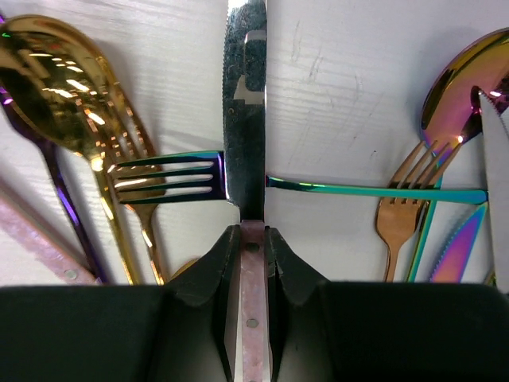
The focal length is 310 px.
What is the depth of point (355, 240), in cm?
16.7
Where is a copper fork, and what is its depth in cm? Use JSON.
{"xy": [395, 223], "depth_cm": 16.1}
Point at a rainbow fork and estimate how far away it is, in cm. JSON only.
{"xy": [167, 177], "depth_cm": 14.3}
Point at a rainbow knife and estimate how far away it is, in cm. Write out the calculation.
Location: (457, 247)
Edges: (450, 239), (472, 249)
Span in pixels = sqrt((472 - 450)^2 + (249 - 239)^2) = 24 px
Real span: about 1.4 cm
Distance = focal length * real span / span in pixels = 310 * 1.4 / 24 = 18.1 cm
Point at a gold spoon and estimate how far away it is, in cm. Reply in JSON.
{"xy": [48, 64], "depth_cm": 10.7}
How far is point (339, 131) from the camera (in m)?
0.143
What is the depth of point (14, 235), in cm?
14.3
